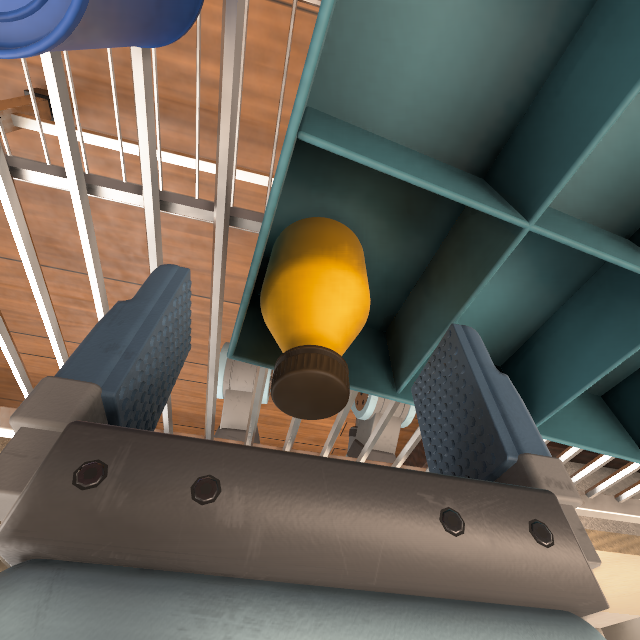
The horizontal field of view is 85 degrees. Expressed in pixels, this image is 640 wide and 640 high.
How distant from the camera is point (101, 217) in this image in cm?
107.7

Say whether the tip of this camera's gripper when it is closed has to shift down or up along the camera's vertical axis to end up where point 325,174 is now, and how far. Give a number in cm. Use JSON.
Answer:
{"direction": "up", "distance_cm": 7.2}

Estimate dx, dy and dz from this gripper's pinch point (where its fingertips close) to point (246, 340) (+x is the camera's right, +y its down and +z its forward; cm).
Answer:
(-3.4, 0.4, 4.0)

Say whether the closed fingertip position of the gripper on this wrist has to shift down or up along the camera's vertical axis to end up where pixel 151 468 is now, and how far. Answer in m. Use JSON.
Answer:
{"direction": "down", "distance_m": 0.018}

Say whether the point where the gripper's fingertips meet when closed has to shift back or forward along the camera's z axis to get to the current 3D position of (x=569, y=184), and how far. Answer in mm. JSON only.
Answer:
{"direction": "forward", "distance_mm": 27}

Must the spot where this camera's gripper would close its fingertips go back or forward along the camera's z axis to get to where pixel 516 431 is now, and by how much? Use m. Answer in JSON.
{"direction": "back", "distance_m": 0.040}

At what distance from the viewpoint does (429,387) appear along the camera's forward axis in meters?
0.13

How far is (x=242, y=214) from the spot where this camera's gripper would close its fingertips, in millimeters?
92

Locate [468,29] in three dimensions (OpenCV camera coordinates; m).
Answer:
(0.053, -0.104, 0.125)

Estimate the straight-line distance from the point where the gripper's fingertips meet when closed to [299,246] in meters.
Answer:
0.04

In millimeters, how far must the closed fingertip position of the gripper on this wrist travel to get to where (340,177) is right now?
77

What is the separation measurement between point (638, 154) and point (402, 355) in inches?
5.25

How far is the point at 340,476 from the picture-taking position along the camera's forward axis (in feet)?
0.21

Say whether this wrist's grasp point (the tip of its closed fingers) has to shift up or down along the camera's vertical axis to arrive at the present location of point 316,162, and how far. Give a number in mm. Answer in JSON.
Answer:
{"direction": "up", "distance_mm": 76}

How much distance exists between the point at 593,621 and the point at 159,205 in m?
3.15

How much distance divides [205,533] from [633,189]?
21.2cm

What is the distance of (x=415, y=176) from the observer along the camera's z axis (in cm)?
11.3

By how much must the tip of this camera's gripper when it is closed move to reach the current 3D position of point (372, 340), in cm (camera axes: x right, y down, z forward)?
(3.3, 0.6, 7.5)

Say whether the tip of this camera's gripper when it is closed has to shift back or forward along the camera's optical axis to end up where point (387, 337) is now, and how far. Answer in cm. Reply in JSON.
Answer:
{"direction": "forward", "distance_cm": 7.8}

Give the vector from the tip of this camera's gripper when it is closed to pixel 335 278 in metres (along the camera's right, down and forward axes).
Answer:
(0.008, -0.022, 0.003)
